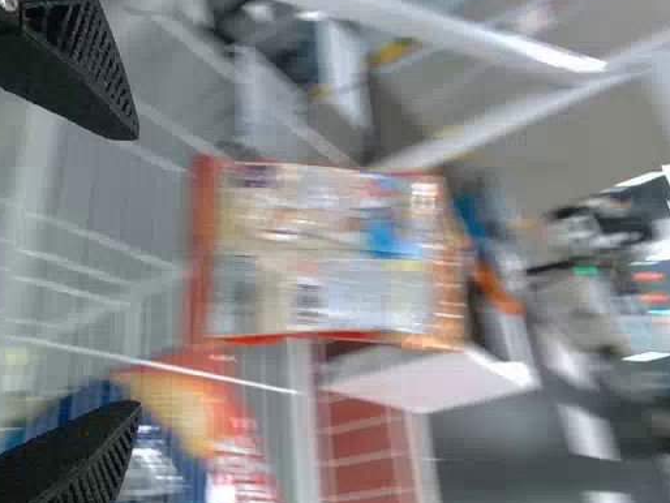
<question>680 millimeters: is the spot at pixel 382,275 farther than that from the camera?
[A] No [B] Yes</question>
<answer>[A]</answer>
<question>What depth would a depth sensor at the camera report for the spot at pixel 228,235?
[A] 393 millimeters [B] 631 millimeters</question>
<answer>[A]</answer>
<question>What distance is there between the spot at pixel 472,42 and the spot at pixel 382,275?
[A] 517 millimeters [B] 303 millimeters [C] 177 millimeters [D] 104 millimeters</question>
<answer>[C]</answer>
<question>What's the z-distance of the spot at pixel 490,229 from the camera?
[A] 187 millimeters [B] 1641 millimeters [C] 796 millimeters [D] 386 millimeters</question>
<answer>[B]</answer>
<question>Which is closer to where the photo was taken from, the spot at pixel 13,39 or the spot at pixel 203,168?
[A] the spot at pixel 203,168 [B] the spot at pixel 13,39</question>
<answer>[B]</answer>
